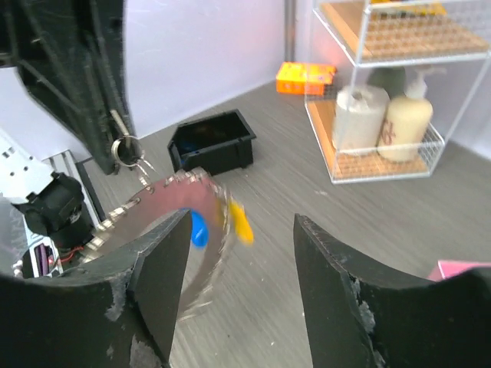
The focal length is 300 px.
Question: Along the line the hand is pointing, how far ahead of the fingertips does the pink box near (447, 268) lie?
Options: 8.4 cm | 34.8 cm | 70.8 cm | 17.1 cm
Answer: 8.4 cm

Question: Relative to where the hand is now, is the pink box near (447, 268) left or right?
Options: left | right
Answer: right

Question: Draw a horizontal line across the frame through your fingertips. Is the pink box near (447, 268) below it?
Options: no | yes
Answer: yes

